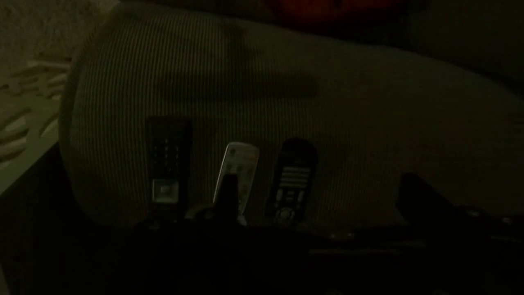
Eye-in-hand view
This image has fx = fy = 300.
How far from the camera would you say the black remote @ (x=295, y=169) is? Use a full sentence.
The black remote @ (x=295, y=169) is at a depth of 39.2 cm.
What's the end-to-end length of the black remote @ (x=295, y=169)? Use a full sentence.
Tip to tip, the black remote @ (x=295, y=169) measures about 11.9 cm.
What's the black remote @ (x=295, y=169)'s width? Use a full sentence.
The black remote @ (x=295, y=169) is approximately 5.5 cm in width.
